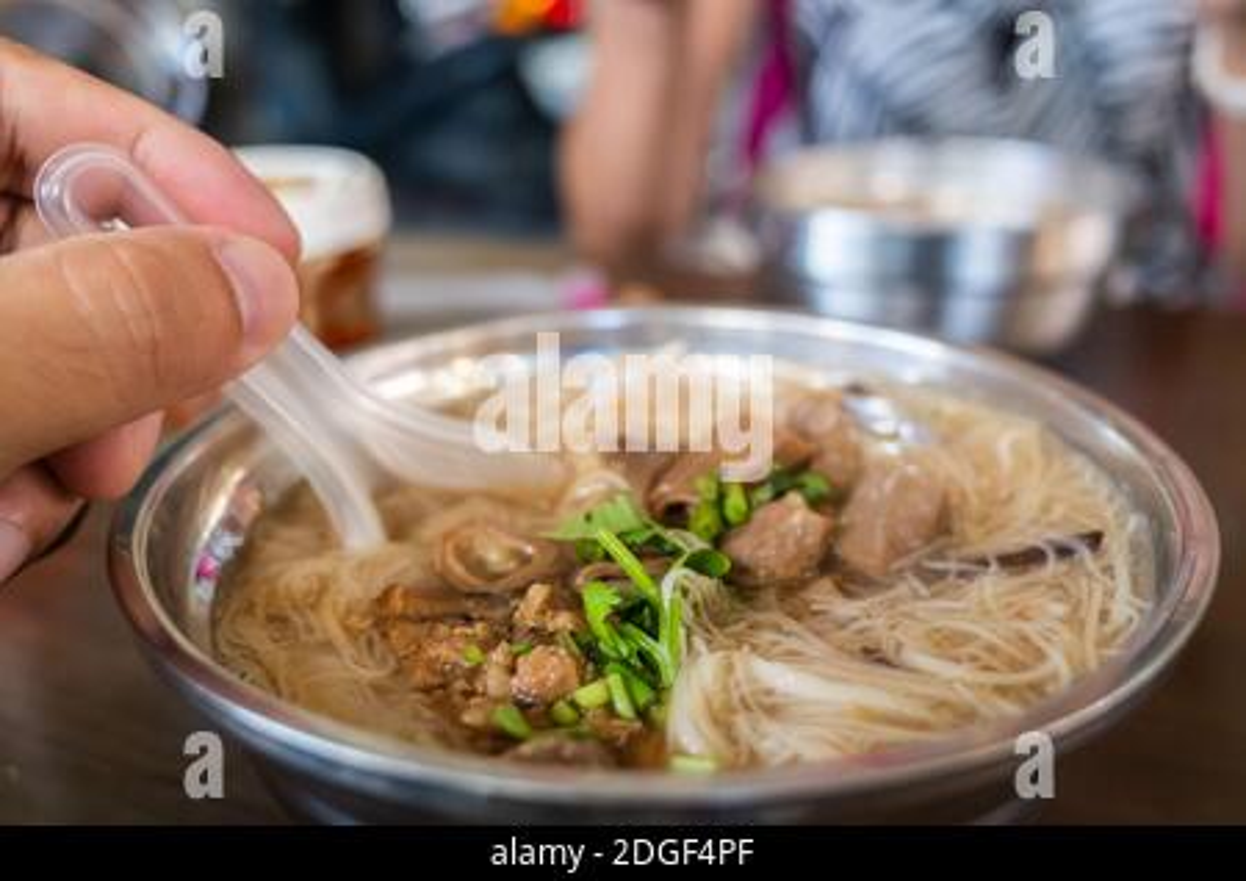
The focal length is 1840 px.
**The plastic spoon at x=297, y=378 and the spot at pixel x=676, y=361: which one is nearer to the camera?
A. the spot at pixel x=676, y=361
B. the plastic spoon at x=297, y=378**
B

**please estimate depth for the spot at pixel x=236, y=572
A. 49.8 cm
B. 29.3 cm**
B

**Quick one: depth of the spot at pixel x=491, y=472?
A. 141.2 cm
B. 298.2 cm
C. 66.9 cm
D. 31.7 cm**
D

